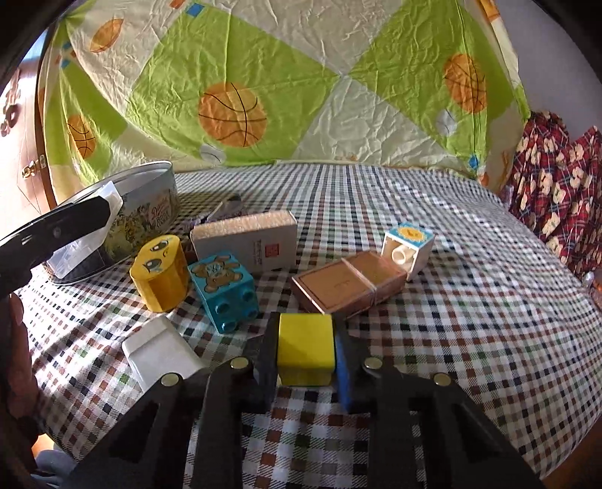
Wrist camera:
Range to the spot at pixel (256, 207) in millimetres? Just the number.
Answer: 301
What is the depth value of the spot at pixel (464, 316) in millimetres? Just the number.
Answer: 138
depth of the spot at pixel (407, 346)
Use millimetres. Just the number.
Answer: 123
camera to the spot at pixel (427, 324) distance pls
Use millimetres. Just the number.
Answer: 137
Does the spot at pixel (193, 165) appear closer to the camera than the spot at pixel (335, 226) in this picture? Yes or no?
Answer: no
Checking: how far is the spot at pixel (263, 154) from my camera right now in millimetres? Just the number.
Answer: 482
